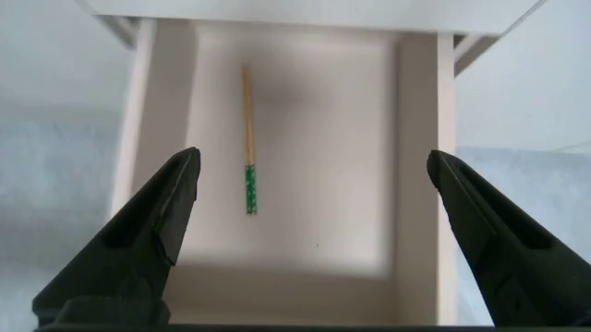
As far as I can tell, the chopstick seen at (247, 151) is 45.9 cm from the camera.
The drawer seen at (138, 138) sits 32.9 cm from the camera.
The z-distance from the camera to the spot at (138, 116) is 32.7 cm.
The front-to-back separation from the spot at (288, 172) back to the spot at (33, 278) is 34.7 cm.
The Euclidean distance from the spot at (33, 278) to the chopstick seen at (247, 151) measures 78.3 cm.
The drawer seen at (138, 138) lies at a distance from the spot at (312, 201) of about 24.5 cm.
Seen from the camera, the spot at (206, 223) lies at a depth of 44.9 cm.
